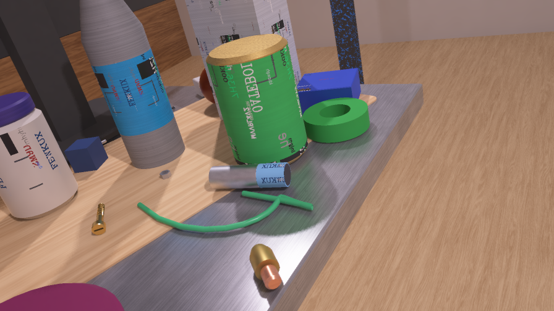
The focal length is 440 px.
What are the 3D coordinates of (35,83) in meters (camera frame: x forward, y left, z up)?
(0.539, 0.293, 0.087)

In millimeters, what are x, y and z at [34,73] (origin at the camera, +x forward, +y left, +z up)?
(536, 293, 100)

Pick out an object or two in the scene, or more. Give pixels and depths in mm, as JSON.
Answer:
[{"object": "cube", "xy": [86, 154], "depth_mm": 487}, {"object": "box", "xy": [328, 86], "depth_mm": 485}, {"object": "battery", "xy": [250, 176], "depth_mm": 378}]

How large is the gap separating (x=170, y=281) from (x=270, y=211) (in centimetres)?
9.1

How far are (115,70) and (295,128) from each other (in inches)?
7.06

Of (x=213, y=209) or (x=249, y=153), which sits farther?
(x=249, y=153)

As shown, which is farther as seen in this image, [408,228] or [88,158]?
[408,228]

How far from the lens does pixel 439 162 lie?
1633 millimetres

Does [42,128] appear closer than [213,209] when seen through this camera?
No

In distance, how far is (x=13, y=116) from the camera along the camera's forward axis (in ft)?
1.269

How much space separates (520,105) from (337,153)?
1.771m

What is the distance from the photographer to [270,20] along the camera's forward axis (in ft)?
1.539

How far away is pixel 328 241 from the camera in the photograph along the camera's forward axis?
33.0cm

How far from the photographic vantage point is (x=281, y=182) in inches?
14.60

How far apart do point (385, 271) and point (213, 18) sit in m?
0.950

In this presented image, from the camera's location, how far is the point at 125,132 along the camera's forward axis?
45.4cm

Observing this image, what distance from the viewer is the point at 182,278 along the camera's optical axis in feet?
1.011

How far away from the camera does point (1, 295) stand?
1.091ft
